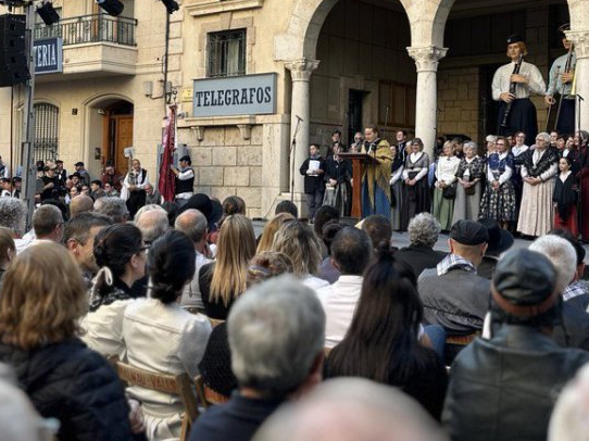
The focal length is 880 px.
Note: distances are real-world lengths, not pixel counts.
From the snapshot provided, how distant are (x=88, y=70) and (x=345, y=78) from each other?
17.1 ft

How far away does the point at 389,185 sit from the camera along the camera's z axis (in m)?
13.8

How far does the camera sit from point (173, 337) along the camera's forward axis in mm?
3838

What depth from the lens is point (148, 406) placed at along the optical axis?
13.1 ft

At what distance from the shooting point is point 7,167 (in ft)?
65.9

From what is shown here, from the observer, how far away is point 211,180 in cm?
1595

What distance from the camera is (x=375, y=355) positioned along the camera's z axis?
3139 mm

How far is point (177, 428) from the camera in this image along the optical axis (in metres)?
3.93

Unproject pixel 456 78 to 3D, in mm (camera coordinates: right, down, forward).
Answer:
(3360, -2937, 18077)

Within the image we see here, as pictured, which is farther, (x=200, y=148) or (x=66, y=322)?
(x=200, y=148)

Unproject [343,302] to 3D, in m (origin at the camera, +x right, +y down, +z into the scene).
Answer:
(0.24, 0.39, 4.31)

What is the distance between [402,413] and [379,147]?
12962 mm

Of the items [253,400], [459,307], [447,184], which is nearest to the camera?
[253,400]

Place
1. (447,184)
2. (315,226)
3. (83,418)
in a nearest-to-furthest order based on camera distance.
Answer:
(83,418) < (315,226) < (447,184)

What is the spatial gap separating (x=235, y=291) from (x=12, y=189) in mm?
11002

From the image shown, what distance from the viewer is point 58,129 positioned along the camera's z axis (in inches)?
785

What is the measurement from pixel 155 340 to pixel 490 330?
143cm

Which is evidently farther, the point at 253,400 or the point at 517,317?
the point at 517,317

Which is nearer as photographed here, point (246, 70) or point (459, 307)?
point (459, 307)

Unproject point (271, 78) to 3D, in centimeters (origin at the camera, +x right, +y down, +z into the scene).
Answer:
(-40, -244, 1499)

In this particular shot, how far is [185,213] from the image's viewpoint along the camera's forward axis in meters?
6.21

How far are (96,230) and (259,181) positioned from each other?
9937 mm

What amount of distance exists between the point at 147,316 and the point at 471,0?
47.9 feet
